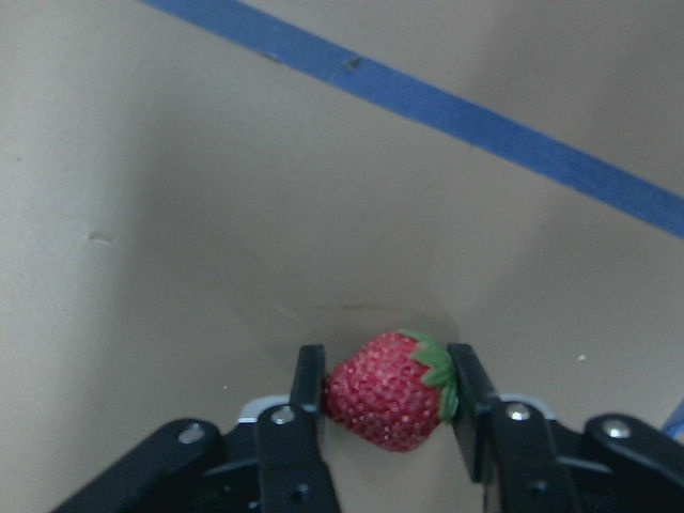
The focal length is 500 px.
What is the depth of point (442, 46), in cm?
12.6
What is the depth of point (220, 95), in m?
0.13
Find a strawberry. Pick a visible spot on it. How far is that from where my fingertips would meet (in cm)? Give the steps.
Where the fingertips would meet: pixel (386, 376), depth ≈ 15.9 cm
Strawberry: pixel (392, 392), depth ≈ 13.3 cm
Forward = object depth - fingertip depth = 13.3 - 15.9 = -2.6 cm
Right of the fingertips ≈ 0.0 cm
Down from the fingertips ≈ -0.2 cm
Distance = √(forward² + right² + down²) = √((-2.6)² + 0.0² + (-0.2)²) = 2.6 cm
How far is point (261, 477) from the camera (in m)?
0.08
